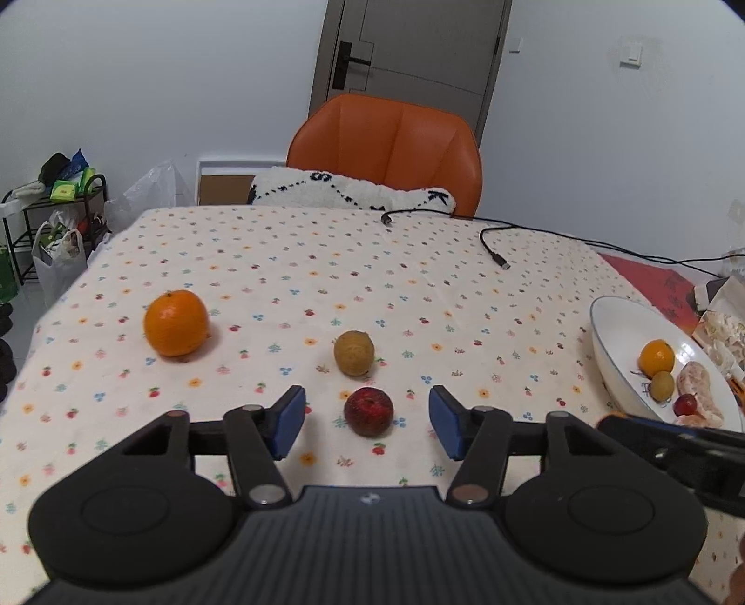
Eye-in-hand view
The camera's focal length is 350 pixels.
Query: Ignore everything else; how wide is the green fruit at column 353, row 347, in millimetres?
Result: 24
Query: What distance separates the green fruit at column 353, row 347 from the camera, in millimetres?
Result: 201
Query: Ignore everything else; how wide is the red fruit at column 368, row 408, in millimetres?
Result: 25
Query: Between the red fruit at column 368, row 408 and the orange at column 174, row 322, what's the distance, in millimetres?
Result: 120
